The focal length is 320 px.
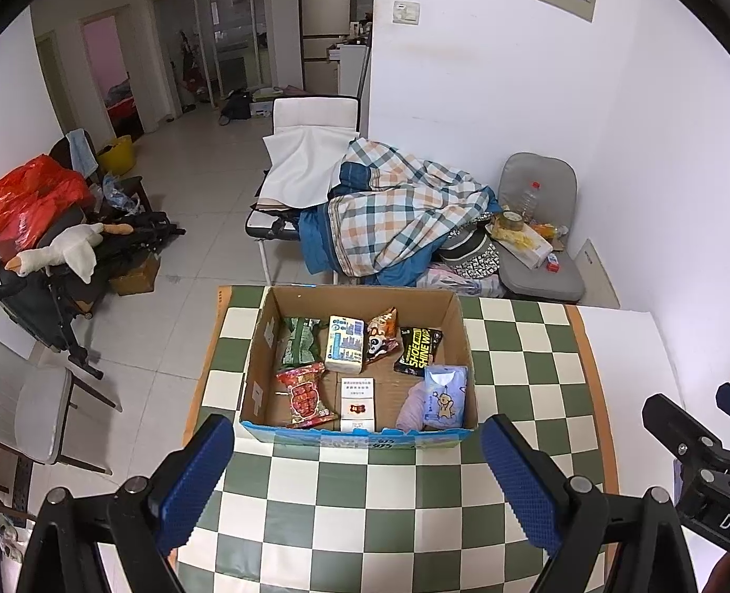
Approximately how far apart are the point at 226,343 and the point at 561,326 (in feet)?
2.501

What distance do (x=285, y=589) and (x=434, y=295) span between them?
575 mm

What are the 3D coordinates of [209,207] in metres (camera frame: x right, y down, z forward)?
(-1.126, -0.676, 2.112)

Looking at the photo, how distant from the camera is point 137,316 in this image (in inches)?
59.44

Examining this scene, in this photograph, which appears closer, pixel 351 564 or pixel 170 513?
pixel 170 513

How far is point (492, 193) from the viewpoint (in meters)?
1.222

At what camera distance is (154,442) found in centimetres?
110.4

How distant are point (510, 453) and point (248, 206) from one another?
229.8 cm

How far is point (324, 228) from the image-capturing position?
1.218 metres

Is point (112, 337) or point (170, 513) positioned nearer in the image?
point (170, 513)

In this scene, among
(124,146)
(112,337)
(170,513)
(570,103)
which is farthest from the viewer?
(124,146)

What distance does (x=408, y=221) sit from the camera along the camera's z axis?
1.146m

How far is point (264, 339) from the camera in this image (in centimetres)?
53.9

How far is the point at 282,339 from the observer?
0.615m

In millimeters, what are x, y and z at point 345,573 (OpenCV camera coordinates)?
(-28, 428, 364)

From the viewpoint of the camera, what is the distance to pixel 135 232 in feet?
5.003

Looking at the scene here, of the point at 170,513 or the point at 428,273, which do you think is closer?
the point at 170,513

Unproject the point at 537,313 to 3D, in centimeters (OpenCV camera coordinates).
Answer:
(41.2, 3.4, 69.1)

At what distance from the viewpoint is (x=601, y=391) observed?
1.858 feet

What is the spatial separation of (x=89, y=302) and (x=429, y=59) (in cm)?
211.0

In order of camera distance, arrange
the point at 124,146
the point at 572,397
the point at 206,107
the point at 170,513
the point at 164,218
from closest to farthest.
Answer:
the point at 170,513
the point at 572,397
the point at 164,218
the point at 124,146
the point at 206,107

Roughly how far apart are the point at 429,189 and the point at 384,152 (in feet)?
0.788

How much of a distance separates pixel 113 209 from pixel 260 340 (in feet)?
5.962
